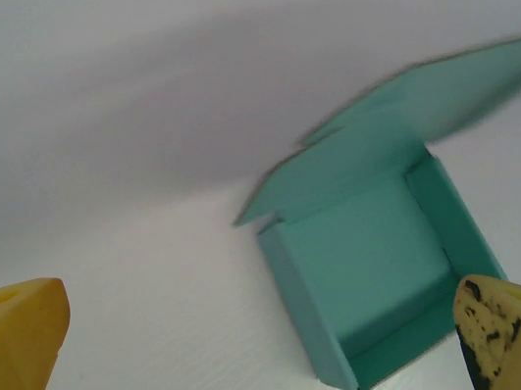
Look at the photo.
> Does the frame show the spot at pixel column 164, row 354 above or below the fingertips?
below
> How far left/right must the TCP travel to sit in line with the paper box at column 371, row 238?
8.5 centimetres right
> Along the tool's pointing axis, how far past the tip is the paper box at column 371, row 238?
17.1 centimetres
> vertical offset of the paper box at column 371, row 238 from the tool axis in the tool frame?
11.7 centimetres down
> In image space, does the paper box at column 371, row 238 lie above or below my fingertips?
above
